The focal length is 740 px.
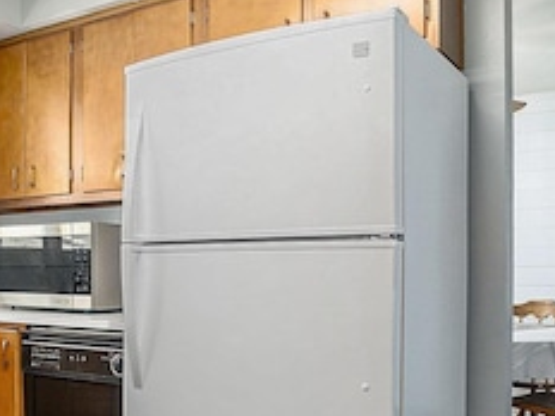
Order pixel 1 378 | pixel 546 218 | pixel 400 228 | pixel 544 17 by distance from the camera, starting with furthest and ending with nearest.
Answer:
pixel 546 218 → pixel 544 17 → pixel 1 378 → pixel 400 228

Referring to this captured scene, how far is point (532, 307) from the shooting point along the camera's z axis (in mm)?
5232

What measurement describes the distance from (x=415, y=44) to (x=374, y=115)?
29cm

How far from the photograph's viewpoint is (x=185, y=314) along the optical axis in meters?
2.28

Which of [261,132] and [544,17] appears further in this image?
[544,17]

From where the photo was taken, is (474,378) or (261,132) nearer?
(261,132)

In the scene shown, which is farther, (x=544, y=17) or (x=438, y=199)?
(x=544, y=17)

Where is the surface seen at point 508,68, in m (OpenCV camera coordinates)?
(0.79, -0.49, 2.87)

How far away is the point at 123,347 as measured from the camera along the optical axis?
2538mm

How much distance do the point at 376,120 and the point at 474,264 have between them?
0.98 metres

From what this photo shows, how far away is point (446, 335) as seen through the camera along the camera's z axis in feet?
7.99

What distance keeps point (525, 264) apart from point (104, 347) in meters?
4.55

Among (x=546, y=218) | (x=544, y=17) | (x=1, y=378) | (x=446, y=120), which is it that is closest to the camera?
(x=446, y=120)

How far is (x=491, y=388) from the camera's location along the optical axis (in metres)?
2.78

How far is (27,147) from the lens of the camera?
3.53m

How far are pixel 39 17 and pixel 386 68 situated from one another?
2.08 meters

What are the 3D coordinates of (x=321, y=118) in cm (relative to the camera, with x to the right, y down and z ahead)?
(11, -24, 211)

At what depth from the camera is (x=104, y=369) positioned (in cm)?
273

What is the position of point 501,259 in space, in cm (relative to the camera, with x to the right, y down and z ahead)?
(76, 19, 278)

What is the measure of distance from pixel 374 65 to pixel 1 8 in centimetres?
212

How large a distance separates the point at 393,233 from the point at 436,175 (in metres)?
0.42

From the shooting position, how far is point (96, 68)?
3363 millimetres

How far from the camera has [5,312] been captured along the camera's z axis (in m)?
3.10
